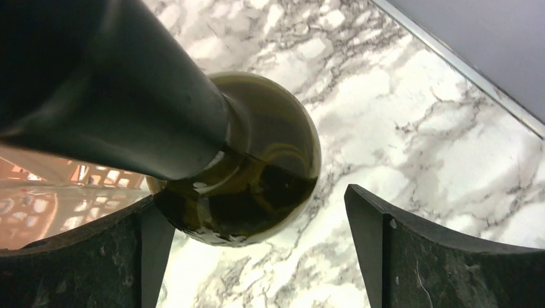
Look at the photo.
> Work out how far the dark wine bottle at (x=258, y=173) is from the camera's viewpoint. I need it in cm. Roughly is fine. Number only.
10
